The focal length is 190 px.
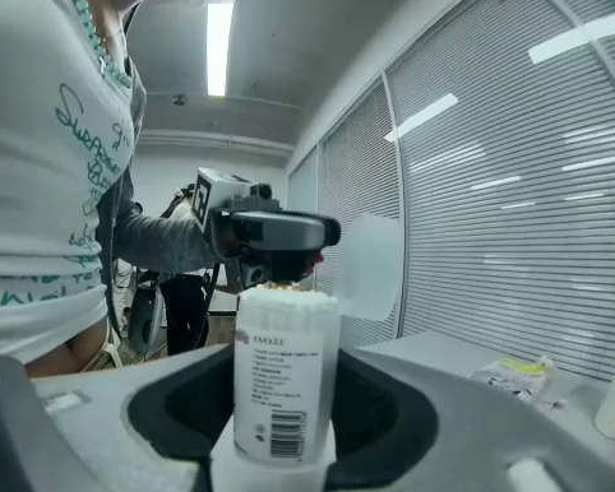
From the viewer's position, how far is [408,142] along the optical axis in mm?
1032

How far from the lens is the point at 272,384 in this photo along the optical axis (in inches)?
2.50

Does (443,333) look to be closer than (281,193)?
Yes

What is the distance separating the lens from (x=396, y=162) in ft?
3.71

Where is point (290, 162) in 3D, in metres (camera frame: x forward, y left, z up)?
(3.134, 0.274, 1.436)

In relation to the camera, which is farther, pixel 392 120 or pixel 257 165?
pixel 257 165

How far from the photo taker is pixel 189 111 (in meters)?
2.53

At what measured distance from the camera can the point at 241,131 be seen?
293.8cm

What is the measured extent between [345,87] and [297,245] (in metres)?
2.18

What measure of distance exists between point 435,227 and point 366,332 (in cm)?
83.1

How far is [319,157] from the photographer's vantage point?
2.14 meters

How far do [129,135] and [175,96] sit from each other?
2787mm

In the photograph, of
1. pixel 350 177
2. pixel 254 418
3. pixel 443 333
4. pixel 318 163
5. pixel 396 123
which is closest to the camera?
pixel 254 418

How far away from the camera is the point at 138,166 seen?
2.49 meters

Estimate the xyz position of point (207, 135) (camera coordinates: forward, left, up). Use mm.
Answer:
(2486, 1506, 1731)

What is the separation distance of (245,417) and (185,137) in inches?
136.01

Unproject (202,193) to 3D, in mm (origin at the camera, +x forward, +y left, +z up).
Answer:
(214, 130, 68)

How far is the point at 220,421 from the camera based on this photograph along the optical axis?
6.4 centimetres

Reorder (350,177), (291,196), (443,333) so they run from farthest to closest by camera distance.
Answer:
(291,196), (350,177), (443,333)

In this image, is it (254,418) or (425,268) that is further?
(425,268)

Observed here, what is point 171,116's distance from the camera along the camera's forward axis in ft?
7.94

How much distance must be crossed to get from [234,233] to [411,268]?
3.467 feet

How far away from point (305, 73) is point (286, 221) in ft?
10.55
